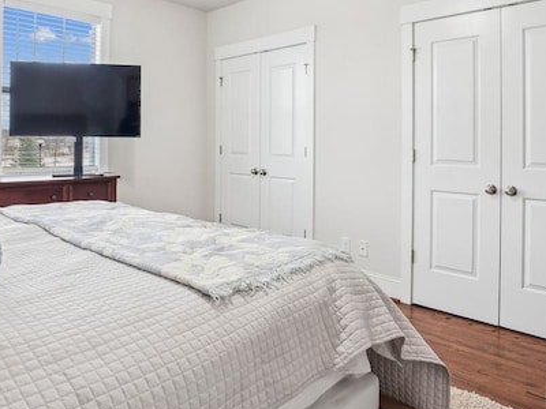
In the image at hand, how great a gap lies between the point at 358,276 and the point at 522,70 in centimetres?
217

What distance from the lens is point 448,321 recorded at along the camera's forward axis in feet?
10.4

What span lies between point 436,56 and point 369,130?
0.73 m

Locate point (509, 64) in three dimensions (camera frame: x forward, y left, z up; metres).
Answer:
(2.88, -1.49, 0.89)

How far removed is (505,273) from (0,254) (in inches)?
115

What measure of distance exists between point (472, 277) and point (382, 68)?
1643mm

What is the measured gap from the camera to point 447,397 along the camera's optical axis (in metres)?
1.51

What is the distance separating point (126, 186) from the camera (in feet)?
13.9

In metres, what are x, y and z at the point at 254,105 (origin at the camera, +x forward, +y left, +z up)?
(4.38, 0.19, 0.98)

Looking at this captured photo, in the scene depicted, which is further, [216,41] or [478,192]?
[216,41]

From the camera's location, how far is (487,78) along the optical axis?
2.98 metres

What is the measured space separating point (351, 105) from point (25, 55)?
107 inches

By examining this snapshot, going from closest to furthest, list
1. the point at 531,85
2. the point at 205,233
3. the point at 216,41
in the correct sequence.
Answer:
the point at 205,233 → the point at 531,85 → the point at 216,41

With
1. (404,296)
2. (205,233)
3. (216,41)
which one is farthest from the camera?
(216,41)

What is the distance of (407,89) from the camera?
3338 millimetres

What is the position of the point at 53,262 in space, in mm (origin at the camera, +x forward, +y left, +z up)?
(1323, 650, -170)

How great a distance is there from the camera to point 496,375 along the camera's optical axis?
2.42m

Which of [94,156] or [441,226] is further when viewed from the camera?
[94,156]

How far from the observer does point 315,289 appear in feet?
4.22

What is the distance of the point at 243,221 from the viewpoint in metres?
4.64

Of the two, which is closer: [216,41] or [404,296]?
[404,296]

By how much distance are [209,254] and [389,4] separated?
110 inches

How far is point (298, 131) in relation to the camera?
160 inches
